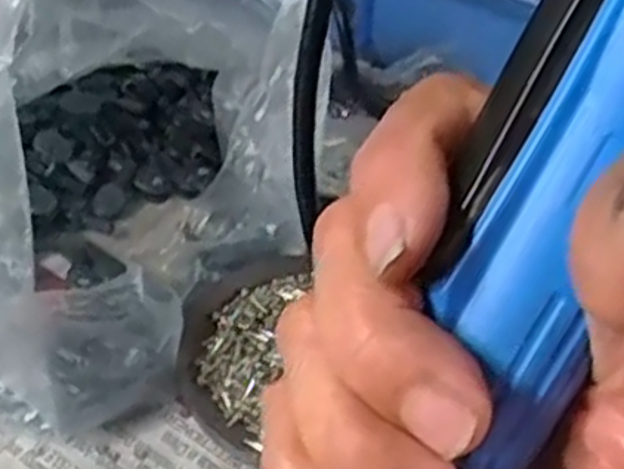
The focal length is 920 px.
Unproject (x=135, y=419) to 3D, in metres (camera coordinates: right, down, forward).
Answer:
(-0.068, 0.071, 0.346)

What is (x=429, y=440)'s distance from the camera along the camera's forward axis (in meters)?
0.16

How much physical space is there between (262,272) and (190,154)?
0.363 ft

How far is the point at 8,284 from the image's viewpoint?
1.059 feet

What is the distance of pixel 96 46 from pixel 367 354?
33.6cm

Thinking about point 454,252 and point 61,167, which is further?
point 61,167

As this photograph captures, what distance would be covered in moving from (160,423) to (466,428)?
0.21 metres

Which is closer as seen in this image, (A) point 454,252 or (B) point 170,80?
(A) point 454,252

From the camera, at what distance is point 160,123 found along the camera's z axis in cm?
47.7

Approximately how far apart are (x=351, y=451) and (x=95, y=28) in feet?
1.09

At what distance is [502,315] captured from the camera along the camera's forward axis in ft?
0.52

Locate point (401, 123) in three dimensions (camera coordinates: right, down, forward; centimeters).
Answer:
(1.5, -1.9, 16.4)

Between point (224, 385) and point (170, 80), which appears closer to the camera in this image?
point (224, 385)

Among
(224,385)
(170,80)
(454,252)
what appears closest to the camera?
(454,252)

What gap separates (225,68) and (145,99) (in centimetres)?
5.5

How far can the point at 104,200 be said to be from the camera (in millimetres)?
437

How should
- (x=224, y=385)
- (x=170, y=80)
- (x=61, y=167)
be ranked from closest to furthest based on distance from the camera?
(x=224, y=385) < (x=61, y=167) < (x=170, y=80)

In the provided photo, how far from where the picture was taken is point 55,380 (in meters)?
0.33

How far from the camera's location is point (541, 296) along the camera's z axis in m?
0.16

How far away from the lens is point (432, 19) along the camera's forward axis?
0.51m

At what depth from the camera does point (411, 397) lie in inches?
6.06

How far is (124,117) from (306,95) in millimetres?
225

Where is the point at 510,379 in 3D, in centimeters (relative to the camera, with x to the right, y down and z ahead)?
(3.3, 2.5, 16.0)
